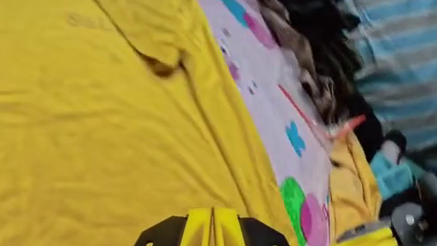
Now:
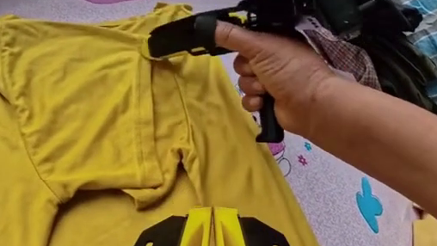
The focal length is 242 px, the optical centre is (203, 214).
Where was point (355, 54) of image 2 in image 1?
[299, 40]
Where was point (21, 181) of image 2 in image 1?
[77, 34]
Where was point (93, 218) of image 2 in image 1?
[121, 69]
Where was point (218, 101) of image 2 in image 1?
[200, 36]
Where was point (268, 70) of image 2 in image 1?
moved
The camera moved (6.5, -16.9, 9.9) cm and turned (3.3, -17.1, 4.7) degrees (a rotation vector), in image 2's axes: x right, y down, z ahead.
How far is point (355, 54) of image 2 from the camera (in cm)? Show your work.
Same point in image 1: (299, 40)
Lens distortion: too large to triangulate
Estimated depth ≈ 47.2 cm
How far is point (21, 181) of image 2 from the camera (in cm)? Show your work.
Same point in image 1: (77, 34)
Lens distortion: too large to triangulate
Estimated depth ≈ 17.9 cm
